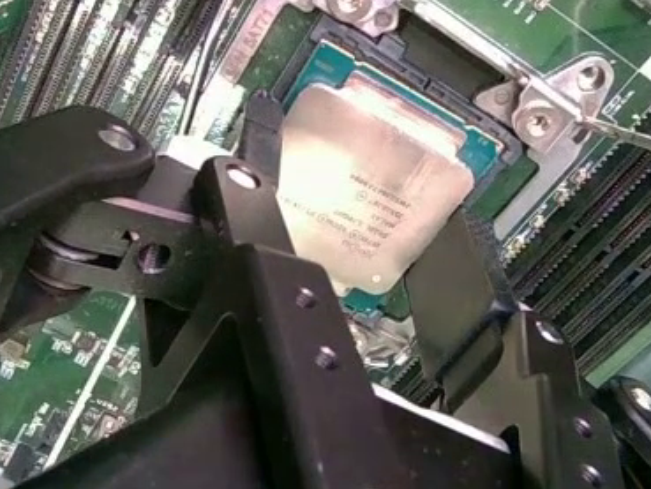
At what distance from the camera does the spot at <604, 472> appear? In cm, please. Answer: approximately 8.7 centimetres
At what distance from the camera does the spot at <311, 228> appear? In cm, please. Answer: approximately 15.5 centimetres
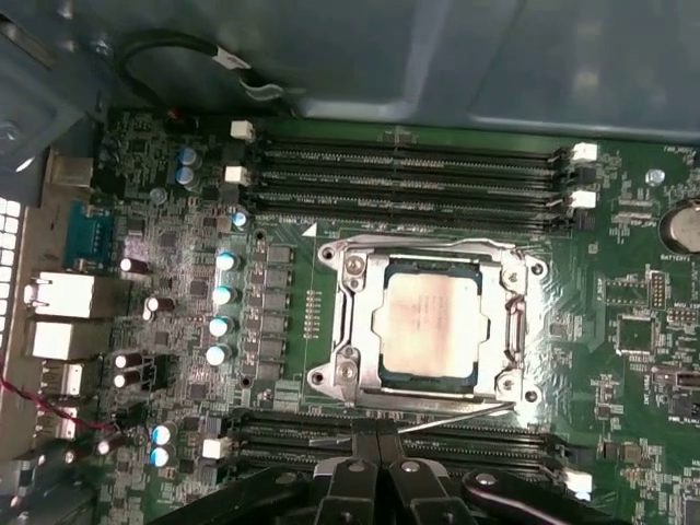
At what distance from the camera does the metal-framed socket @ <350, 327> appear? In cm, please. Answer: approximately 19.0 centimetres
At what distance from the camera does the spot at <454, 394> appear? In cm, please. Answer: approximately 18.5 centimetres
